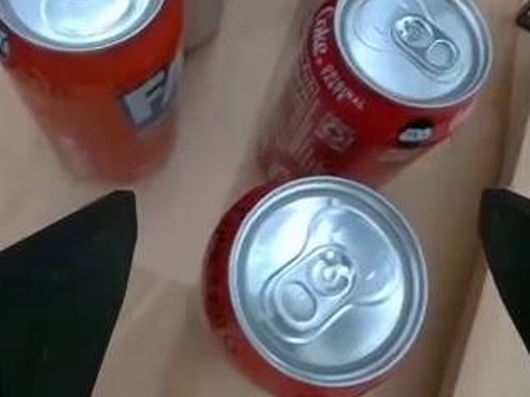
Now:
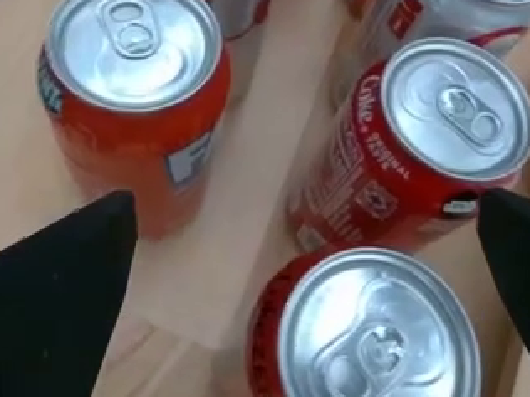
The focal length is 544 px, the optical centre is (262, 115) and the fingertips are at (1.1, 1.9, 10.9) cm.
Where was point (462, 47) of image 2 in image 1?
out of view
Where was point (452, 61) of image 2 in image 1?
out of view
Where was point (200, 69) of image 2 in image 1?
[148, 6]
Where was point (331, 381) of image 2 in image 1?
[281, 304]
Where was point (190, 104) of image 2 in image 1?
[138, 42]
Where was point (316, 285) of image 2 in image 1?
[267, 215]
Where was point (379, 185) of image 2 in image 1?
[336, 116]
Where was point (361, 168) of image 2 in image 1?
[318, 100]
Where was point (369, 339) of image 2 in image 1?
[318, 264]
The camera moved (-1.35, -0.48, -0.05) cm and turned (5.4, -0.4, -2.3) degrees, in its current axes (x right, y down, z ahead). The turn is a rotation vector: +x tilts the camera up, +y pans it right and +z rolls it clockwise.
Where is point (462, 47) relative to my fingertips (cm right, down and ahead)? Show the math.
Same point in image 1: out of view, so can't triangulate
Estimated depth ≈ 19.6 cm
Right of the camera = (x − centre x) × depth ÷ focal length = (462 − 262) × 19.6 ÷ 544 = 7.2 cm
Down from the camera = (y − centre y) × depth ÷ focal length = (47 − 115) × 19.6 ÷ 544 = -2.5 cm
From the fingertips = (right, down, depth) − fingertips = (7.2, -2.5, 19.6) − (1.1, 1.9, 10.9) = (6.1, -4.4, 8.7) cm
Between the fingers? no
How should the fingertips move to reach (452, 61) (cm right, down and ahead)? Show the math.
Same point in image 1: out of view, so can't triangulate
Estimated depth ≈ 19.3 cm
Right of the camera = (x − centre x) × depth ÷ focal length = (452 − 262) × 19.3 ÷ 544 = 6.7 cm
Down from the camera = (y − centre y) × depth ÷ focal length = (61 − 115) × 19.3 ÷ 544 = -1.9 cm
From the fingertips = (right, down, depth) − fingertips = (6.7, -1.9, 19.3) − (1.1, 1.9, 10.9) = (5.6, -3.8, 8.4) cm
Between the fingers? no
